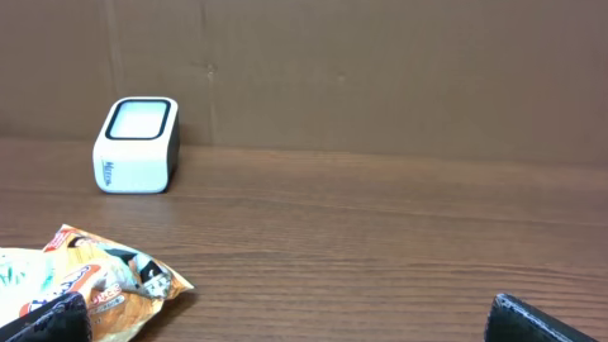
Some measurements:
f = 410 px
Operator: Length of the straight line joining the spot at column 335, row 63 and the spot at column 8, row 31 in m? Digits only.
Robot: 0.487
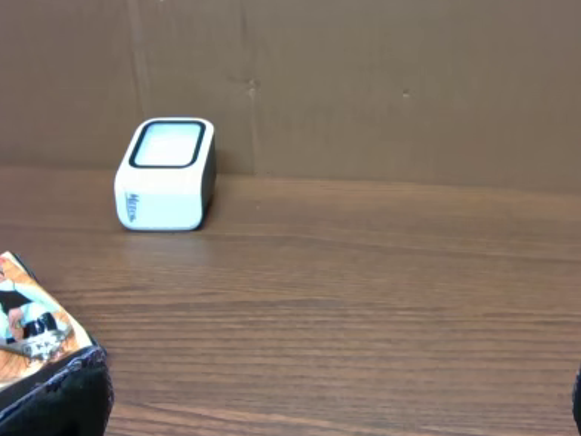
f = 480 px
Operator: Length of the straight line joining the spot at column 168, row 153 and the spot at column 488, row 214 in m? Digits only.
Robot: 0.364
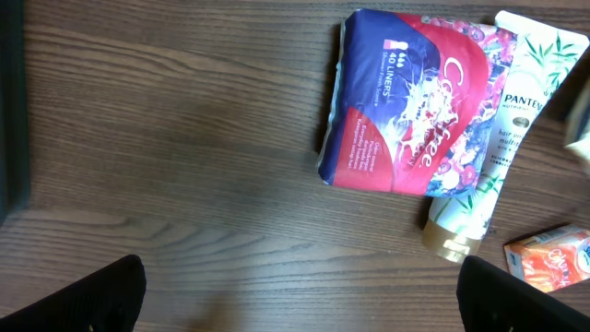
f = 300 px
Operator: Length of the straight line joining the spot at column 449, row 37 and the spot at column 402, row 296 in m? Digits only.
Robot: 0.264
